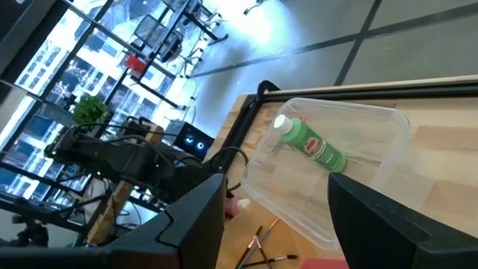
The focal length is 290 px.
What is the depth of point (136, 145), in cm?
56.4
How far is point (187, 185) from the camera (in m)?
0.521
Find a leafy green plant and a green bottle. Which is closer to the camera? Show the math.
Leafy green plant: pixel (90, 109), depth ≈ 170.6 cm
Green bottle: pixel (300, 137), depth ≈ 48.3 cm
Comparison: 48.3 < 170.6
Closer to the camera: green bottle
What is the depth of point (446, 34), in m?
1.561
